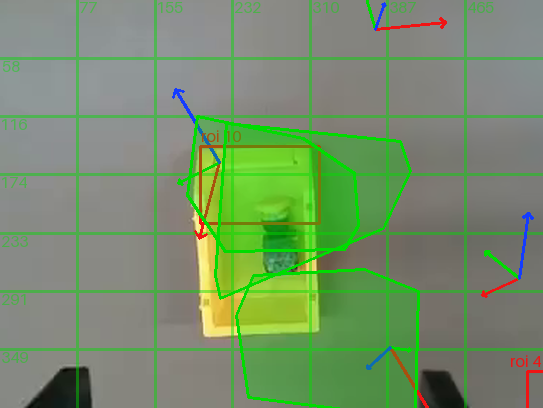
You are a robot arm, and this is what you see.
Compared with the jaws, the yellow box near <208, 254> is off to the left.
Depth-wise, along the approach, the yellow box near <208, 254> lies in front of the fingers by 386 mm.
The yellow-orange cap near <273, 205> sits 433 mm from the gripper's fingertips.
